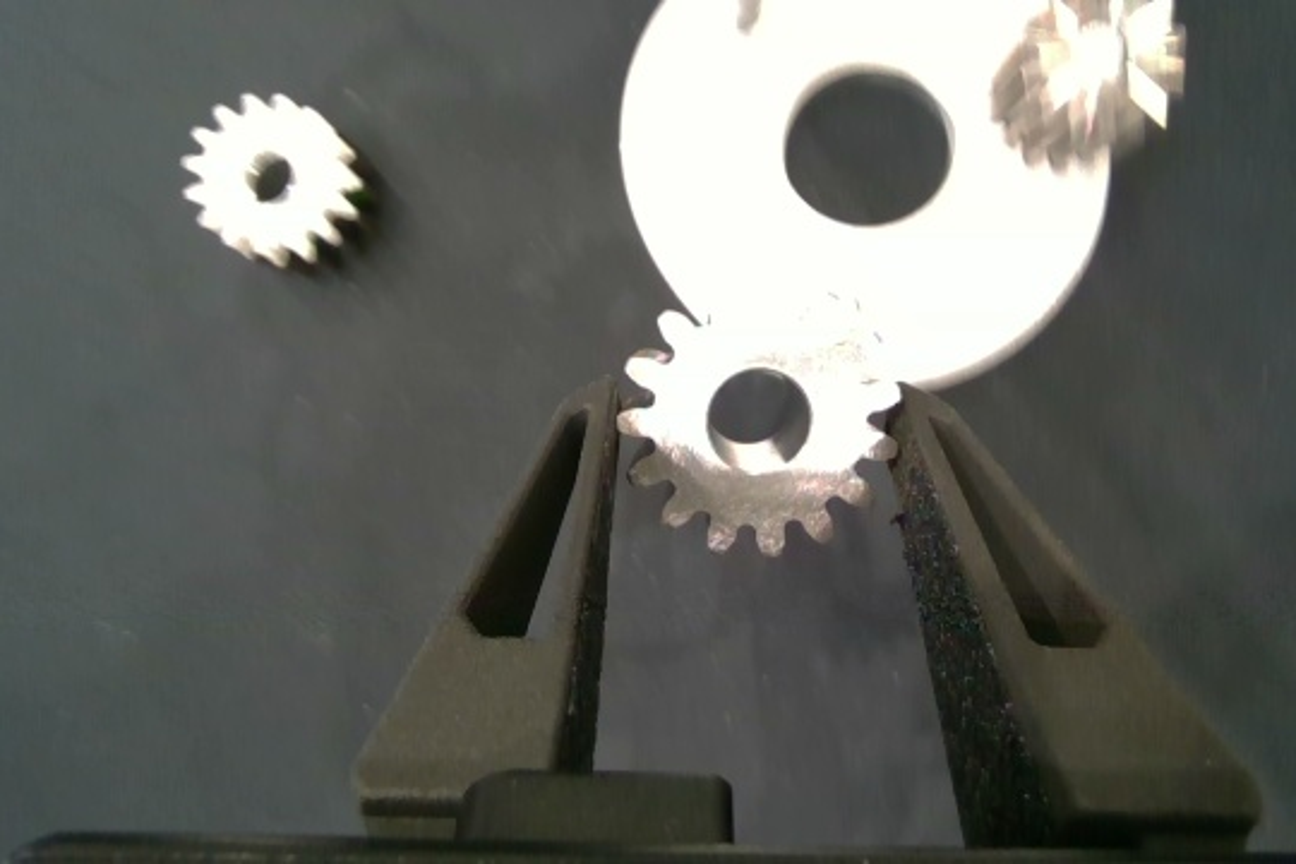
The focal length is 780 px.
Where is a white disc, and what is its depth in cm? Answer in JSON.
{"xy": [961, 274], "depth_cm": 22.0}
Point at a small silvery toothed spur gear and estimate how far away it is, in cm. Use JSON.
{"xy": [279, 183], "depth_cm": 21.1}
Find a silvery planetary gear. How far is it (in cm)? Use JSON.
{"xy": [1088, 75], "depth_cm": 19.2}
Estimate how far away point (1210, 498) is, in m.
0.23
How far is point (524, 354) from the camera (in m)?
0.23
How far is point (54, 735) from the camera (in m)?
0.22
